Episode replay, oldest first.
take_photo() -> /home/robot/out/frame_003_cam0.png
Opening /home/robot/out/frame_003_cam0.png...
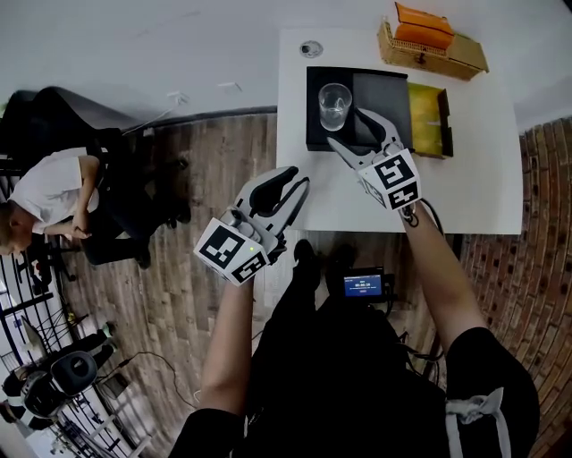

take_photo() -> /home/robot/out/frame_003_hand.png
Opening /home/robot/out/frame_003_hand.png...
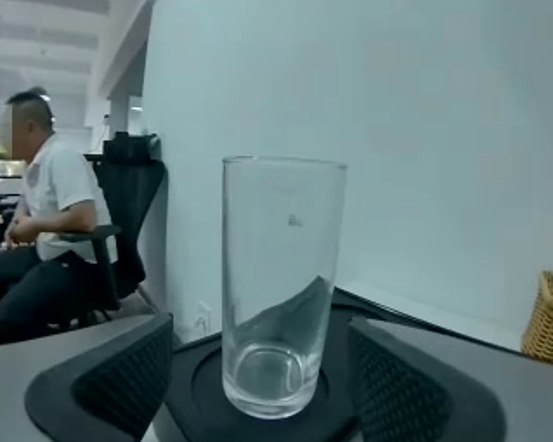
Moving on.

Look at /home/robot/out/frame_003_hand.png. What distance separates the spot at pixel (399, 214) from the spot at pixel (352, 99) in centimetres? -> Straight line: 22.5 centimetres.
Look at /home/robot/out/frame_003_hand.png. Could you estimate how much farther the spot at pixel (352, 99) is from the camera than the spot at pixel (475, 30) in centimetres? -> Around 17.4 centimetres, I think.
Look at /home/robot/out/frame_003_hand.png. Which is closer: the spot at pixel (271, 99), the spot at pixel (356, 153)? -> The spot at pixel (356, 153) is closest.
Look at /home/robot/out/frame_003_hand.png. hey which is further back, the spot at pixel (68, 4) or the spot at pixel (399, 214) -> The spot at pixel (68, 4) lies farther out.
